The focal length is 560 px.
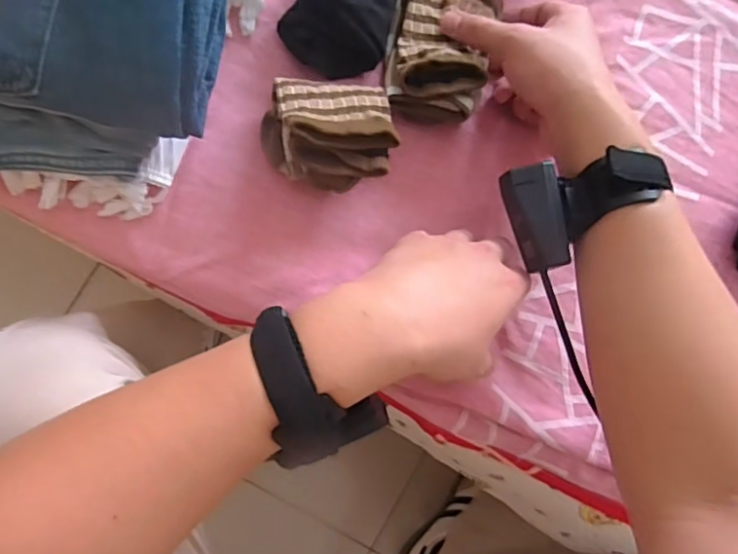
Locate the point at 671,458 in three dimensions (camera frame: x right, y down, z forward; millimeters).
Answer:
(162, 99, 310)

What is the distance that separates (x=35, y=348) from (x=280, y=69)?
26.9 cm

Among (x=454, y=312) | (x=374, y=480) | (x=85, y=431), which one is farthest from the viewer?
(x=374, y=480)

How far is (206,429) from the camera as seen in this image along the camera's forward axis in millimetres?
259

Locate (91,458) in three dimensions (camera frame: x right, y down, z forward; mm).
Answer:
(-126, 82, 241)

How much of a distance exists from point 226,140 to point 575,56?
0.248 metres

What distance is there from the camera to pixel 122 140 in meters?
0.367

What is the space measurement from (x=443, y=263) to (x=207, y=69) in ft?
0.630

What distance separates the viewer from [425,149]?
465 millimetres

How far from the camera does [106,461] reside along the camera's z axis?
0.242m

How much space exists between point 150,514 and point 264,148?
27.4cm

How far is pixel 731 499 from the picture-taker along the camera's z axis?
0.284 metres

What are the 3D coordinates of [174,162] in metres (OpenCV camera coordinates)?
(-0.142, -0.082, 0.408)

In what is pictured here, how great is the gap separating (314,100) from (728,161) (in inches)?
14.71

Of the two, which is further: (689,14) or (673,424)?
(689,14)

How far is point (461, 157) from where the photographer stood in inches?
18.41

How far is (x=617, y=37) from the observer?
0.521 meters

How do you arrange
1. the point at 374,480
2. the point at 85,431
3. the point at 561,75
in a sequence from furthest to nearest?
the point at 374,480, the point at 561,75, the point at 85,431

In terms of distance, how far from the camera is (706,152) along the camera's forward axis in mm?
524

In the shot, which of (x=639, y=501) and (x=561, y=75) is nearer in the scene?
(x=639, y=501)

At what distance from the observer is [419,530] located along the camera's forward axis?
2.998ft

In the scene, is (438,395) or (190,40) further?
(438,395)

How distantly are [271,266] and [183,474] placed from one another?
192 millimetres
